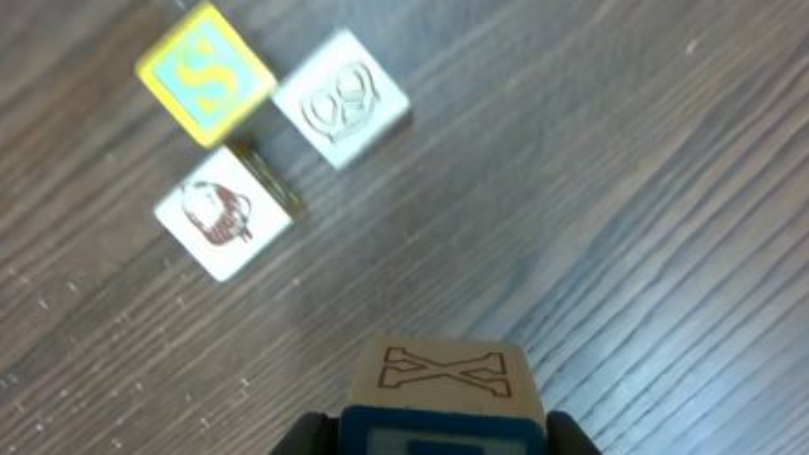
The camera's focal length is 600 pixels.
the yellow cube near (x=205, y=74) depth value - 17 cm.
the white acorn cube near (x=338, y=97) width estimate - 3 cm.
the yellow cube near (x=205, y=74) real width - 3 cm.
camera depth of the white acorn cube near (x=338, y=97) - 17 cm.
